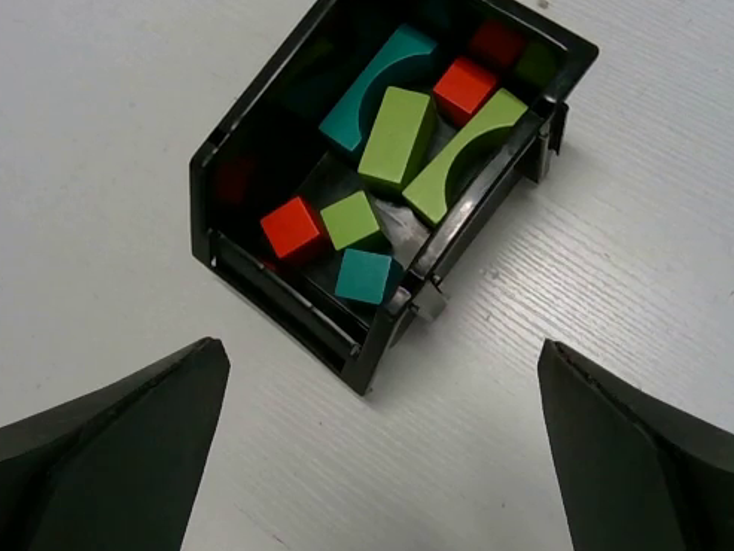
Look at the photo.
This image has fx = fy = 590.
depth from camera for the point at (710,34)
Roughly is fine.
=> 12 in
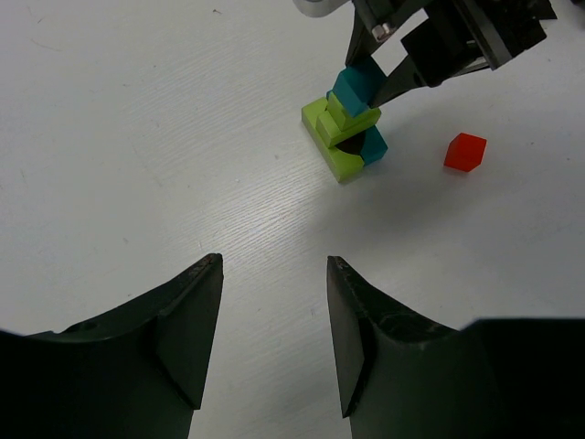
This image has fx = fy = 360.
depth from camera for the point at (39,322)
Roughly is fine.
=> 13 in
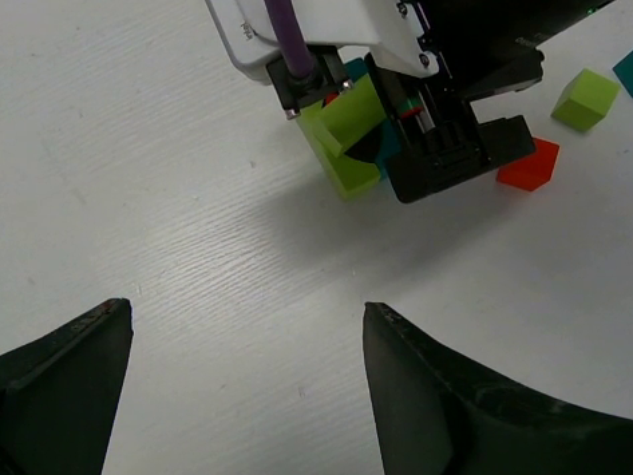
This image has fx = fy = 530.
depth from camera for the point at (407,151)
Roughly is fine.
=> 8 in
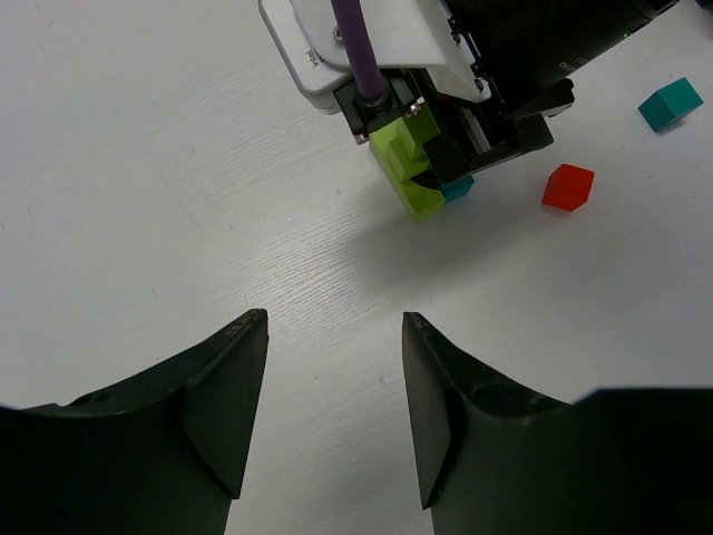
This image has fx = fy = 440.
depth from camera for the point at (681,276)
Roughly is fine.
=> 13 in
